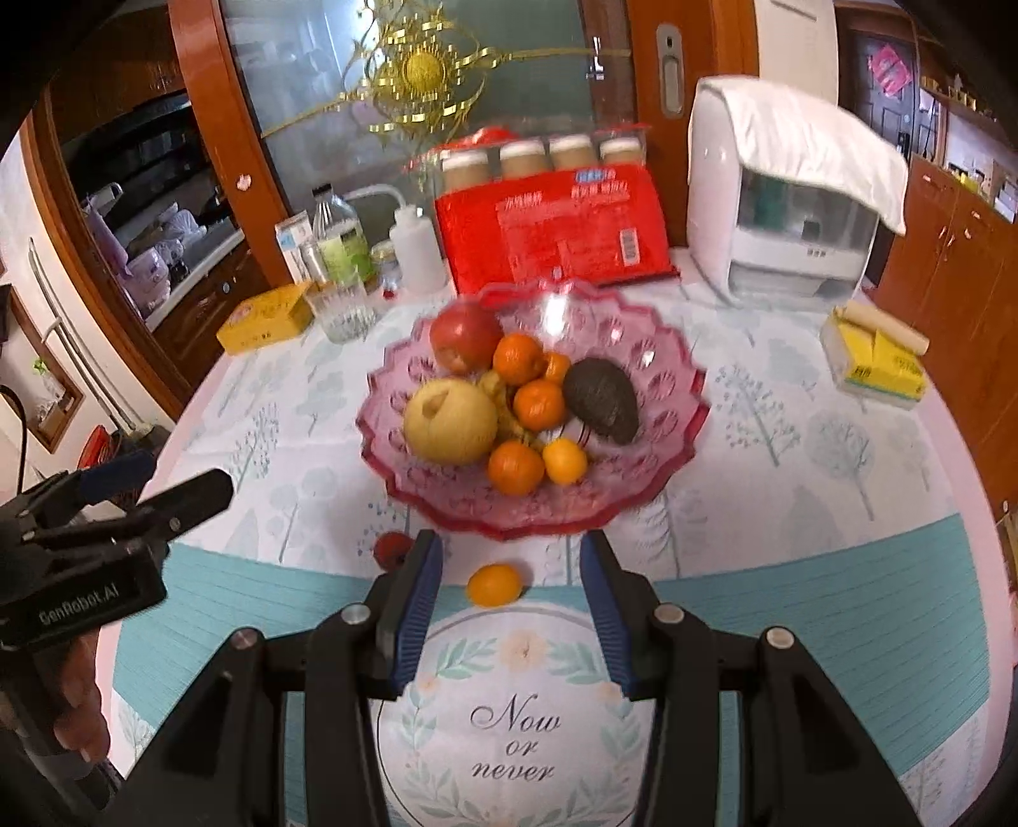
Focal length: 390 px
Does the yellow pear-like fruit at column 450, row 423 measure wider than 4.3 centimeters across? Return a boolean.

True

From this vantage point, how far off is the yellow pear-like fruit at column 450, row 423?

26.6 centimeters.

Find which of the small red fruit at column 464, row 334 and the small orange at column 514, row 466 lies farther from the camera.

The small red fruit.

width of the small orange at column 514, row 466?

4.0 centimeters.

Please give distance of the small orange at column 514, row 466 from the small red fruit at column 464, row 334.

12.6 centimeters.

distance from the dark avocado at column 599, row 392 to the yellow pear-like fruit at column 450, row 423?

11.3 centimeters.

